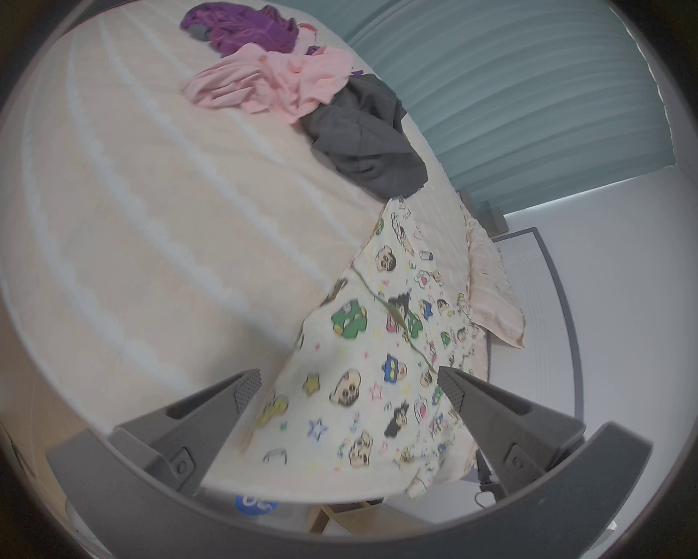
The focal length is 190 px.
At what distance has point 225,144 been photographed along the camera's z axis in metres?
0.15

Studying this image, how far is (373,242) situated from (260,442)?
0.27 metres

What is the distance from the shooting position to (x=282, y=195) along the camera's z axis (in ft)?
0.63

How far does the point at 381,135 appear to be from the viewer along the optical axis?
0.23m

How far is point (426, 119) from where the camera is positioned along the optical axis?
3.280ft

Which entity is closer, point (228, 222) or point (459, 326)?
point (228, 222)

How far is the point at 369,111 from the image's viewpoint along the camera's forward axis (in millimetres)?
261

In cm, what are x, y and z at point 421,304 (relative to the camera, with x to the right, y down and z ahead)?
(14.3, 4.8, 35.1)

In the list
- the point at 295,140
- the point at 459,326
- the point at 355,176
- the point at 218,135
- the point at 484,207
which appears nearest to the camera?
the point at 218,135

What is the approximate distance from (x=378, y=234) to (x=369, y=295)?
9.9 cm

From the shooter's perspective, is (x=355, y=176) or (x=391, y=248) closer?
(x=355, y=176)

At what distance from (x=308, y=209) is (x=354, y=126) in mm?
133

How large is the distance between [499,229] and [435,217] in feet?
3.72

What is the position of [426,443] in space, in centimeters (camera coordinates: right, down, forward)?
(15.5, 32.3, 28.0)

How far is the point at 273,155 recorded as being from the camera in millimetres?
192

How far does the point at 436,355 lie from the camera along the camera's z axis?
1.183ft

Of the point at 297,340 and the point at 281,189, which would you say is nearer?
the point at 297,340

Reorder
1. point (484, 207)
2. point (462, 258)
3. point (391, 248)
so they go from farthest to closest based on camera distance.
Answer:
point (484, 207), point (462, 258), point (391, 248)

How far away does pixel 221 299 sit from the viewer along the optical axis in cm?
13.5

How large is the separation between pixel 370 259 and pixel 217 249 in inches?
7.44

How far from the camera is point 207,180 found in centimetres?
13.7

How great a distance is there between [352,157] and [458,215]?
84.5 cm

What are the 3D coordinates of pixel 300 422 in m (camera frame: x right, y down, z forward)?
(-0.046, 0.137, 0.152)
